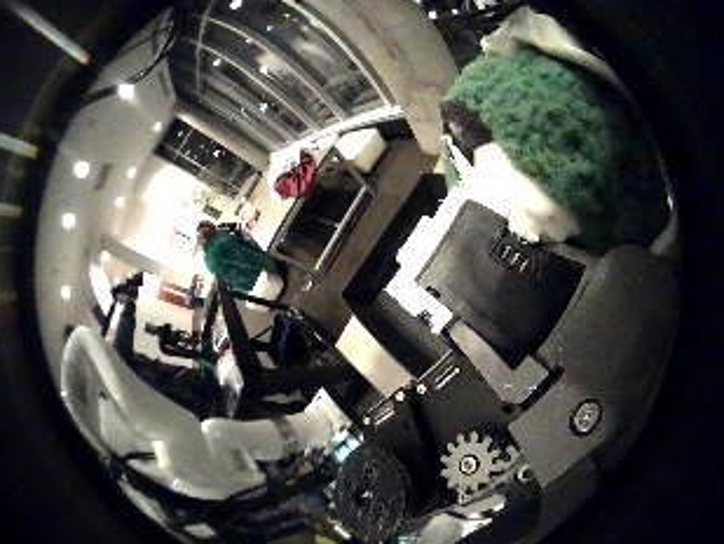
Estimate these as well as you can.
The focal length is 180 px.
Is it the spot at <378, 207> or the spot at <265, 357> that's closer to the camera?
spot at <378, 207>
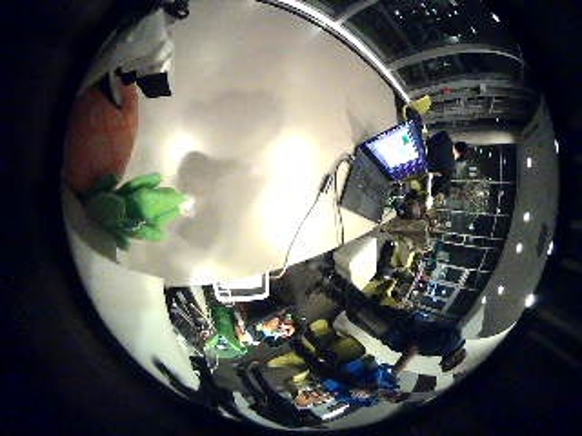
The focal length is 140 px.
Is it the spot at <295, 164> or the spot at <406, 287> that's closer to the camera?
spot at <295, 164>
